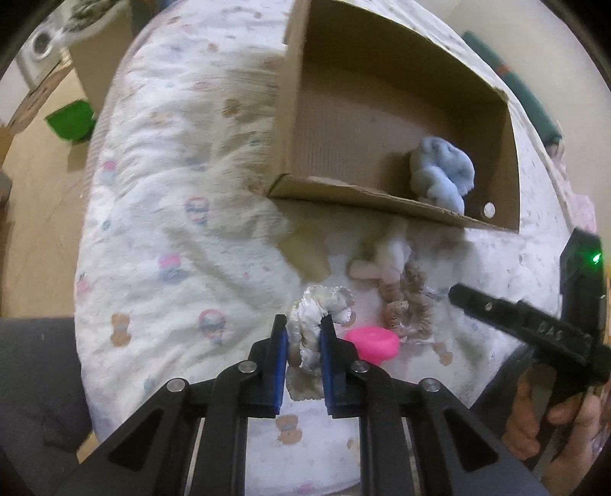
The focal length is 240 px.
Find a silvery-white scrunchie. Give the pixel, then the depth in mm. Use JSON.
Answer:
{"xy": [317, 309], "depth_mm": 124}

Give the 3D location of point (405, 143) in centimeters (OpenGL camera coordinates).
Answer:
(12.7, 14.3, -24.4)

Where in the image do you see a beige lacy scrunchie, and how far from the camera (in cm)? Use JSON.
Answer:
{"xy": [409, 301], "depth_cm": 20.4}

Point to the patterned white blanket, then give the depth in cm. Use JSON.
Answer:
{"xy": [172, 229], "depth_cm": 16.8}

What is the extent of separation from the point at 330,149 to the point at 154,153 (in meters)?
0.178

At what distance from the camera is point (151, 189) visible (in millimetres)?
166

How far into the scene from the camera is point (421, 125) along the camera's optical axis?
248 mm

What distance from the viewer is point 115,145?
6.53 inches

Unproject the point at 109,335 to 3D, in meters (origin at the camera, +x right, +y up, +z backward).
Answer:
(-0.154, -0.061, -0.134)

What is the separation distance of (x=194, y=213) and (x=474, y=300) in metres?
0.230

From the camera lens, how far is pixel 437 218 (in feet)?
0.655

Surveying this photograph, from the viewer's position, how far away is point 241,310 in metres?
0.174

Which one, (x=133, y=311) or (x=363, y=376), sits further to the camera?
(x=133, y=311)

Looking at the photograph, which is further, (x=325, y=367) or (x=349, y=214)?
(x=349, y=214)

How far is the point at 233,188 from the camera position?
0.193 m

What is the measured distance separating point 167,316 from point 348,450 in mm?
183

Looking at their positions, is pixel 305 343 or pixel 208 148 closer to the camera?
pixel 305 343

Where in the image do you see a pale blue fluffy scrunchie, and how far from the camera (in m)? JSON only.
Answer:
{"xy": [443, 172], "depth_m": 0.198}

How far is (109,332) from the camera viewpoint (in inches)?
5.28

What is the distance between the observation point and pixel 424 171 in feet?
0.676

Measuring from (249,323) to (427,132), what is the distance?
313 mm

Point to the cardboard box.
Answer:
(367,200)
